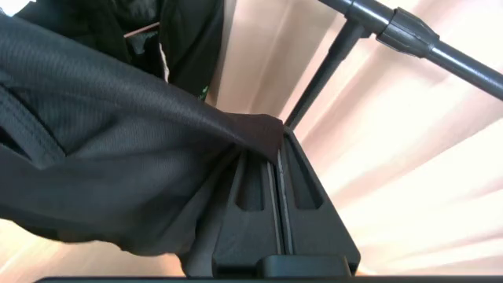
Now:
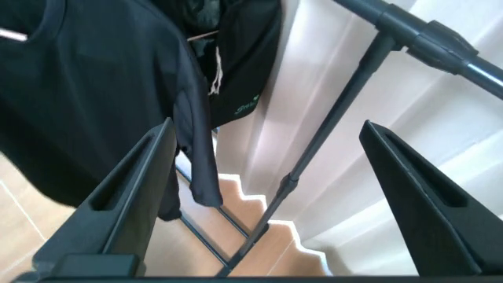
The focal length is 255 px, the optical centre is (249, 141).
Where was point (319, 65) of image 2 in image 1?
[265, 48]
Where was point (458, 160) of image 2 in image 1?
[396, 121]
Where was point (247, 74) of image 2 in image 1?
[193, 66]
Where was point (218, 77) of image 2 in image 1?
[165, 75]
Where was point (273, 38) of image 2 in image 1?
[217, 25]
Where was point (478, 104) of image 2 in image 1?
[409, 71]
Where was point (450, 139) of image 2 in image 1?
[389, 104]
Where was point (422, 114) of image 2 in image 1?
[364, 84]
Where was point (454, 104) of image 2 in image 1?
[390, 72]
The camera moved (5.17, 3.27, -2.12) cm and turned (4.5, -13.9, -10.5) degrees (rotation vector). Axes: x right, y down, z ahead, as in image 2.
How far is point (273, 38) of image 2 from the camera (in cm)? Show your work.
In image 1: (217, 25)
Lens distortion: small
With the camera's turn undone = (217, 25) rotated by (-4.5, 13.9, 10.5) degrees = (298, 49)
Disparity in x = 298 - 273 = 25 px
Pixels from centre = 298 - 249 = 49 px
Depth = (focal length × move right - pixels from centre × move ahead) / disparity = (255 × 5.17 - 49 × (-2.12)) / 25 = (1318.35 - (-103.88)) / 25 = 1422.23 / 25 = 56.9 cm
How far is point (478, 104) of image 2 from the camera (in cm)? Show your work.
In image 1: (409, 71)
Lens distortion: small
With the camera's turn undone = (409, 71) rotated by (-4.5, 13.9, 10.5) degrees = (520, 122)
Disparity in x = 520 - 478 = 42 px
Pixels from centre = 520 - 249 = 271 px
Depth = (focal length × move right - pixels from centre × move ahead) / disparity = (255 × 5.17 - 271 × (-2.12)) / 42 = (1318.35 - (-574.52)) / 42 = 1892.87 / 42 = 45.1 cm
